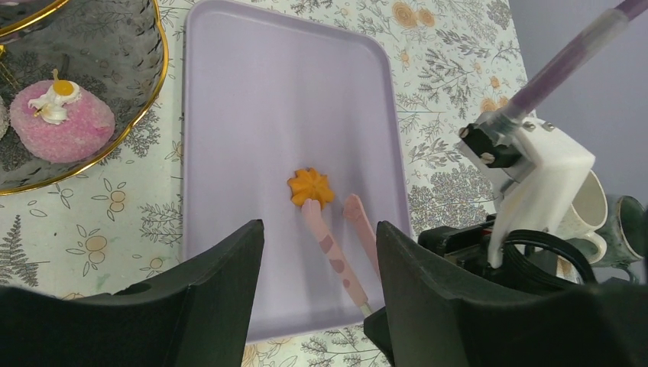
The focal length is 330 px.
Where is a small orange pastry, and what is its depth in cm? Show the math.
Position in the image: (309, 185)
Edges: (292, 193), (328, 185)
Size in the image = sqrt((328 - 292)^2 + (193 - 185)^2) = 37 px
Real size: about 3.6 cm
Distance = focal length * real size / size in the image = 330 * 3.6 / 37 = 32.1 cm
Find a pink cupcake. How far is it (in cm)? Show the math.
Position in the image: (61, 118)
Edges: (34, 155), (83, 89)
Size in the image = sqrt((83 - 34)^2 + (155 - 89)^2) = 82 px
Real size: about 5.4 cm
Distance = focal length * real size / size in the image = 330 * 5.4 / 82 = 21.7 cm
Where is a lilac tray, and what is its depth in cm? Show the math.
Position in the image: (289, 93)
Edges: (184, 171), (403, 171)
Size in the image = 403 - 184 = 219 px
Real size: about 22.3 cm
Distance = focal length * real size / size in the image = 330 * 22.3 / 219 = 33.6 cm
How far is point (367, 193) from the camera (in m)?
0.344
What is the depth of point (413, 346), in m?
0.091
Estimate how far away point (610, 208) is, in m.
0.399
